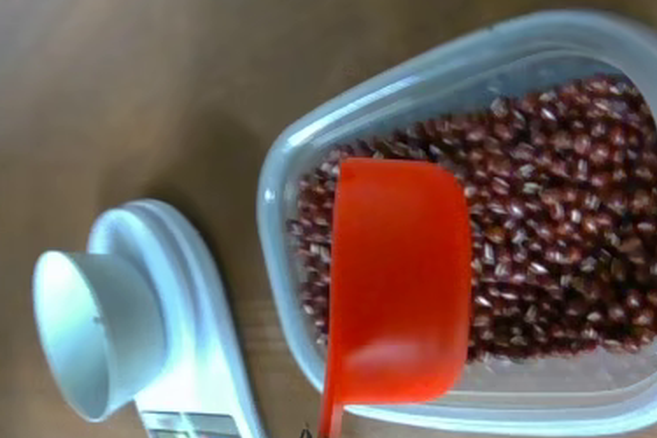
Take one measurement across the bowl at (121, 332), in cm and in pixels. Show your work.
True size ≈ 10.2 cm
Edge pixels: (75, 253), (125, 402)
Size in the image = √((125 - 75)² + (402 - 253)²) = 157 px
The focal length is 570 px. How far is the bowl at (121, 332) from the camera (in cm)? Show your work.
Distance = focal length · true size / size in the image = 570 · 10.2 / 157 = 37.0 cm
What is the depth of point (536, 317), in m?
0.199
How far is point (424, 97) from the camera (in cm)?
18.6
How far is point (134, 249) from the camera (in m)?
0.397
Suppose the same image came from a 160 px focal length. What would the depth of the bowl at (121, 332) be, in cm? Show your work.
Distance = focal length · true size / size in the image = 160 · 10.2 / 157 = 10.4 cm
